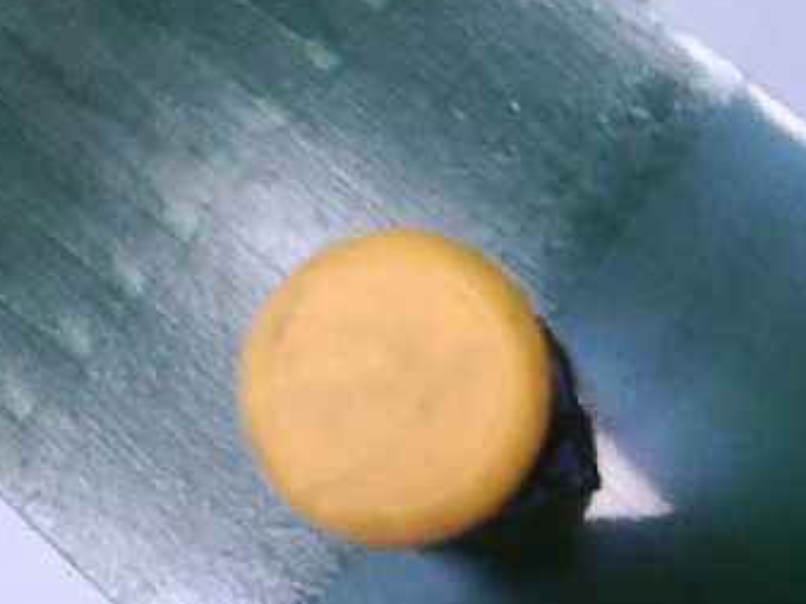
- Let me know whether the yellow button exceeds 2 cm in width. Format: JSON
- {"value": true}
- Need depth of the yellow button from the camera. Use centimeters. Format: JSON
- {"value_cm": 14}
